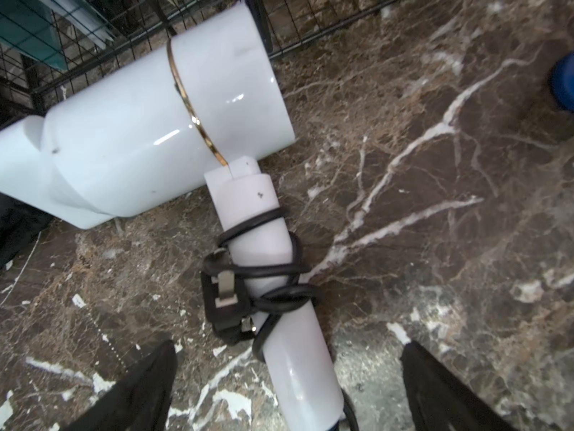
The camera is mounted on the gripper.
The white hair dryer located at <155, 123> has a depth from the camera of 11.0 centimeters.
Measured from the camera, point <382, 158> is 15.7 centimeters away.
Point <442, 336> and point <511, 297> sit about 4.5 centimeters from each other.
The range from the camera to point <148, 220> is 17.6 centimeters.
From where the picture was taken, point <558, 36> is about 14.8 centimeters away.
